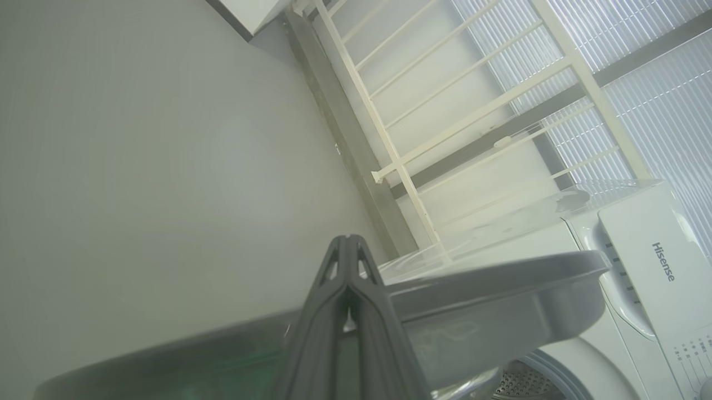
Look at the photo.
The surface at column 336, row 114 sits 144 cm from the camera.
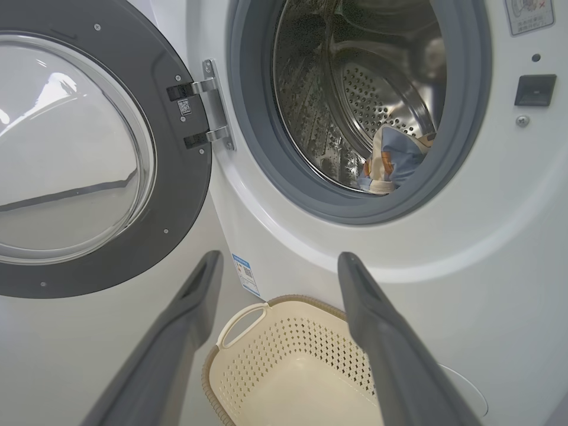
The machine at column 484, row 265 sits 28 cm from the camera.
